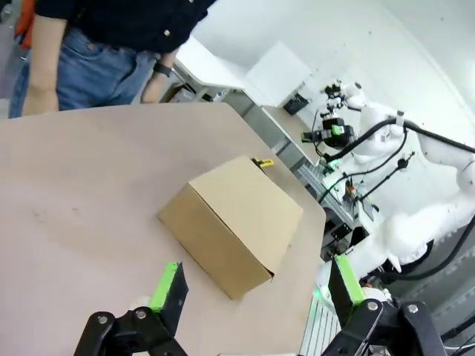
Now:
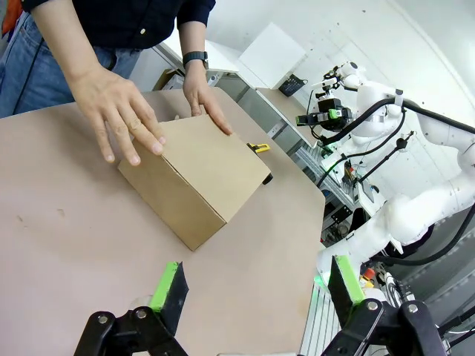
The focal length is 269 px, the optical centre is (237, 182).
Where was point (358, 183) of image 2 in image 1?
[358, 202]
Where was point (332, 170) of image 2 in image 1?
[333, 188]
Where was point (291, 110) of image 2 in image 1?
[295, 128]
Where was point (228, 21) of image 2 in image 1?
[236, 38]
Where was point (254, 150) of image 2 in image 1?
[259, 164]
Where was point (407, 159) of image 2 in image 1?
[408, 178]
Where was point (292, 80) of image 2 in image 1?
[296, 99]
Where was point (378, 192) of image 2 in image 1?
[378, 211]
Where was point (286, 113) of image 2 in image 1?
[290, 130]
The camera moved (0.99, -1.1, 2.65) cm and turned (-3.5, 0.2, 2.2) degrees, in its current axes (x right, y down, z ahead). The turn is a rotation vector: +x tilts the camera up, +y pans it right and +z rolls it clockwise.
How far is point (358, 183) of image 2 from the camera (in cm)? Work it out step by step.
Same point in image 1: (358, 202)
Lens distortion: too large to triangulate
Depth ≈ 215.1 cm
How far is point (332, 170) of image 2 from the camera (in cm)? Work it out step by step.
Same point in image 1: (333, 188)
Lens distortion: small
Corrected for the turn = (333, 188) rotated by (3.5, -0.2, -2.2) degrees = (332, 168)
Disparity in y = 168 - 170 = -2 px, too small to triangulate
Depth ≈ 191.1 cm
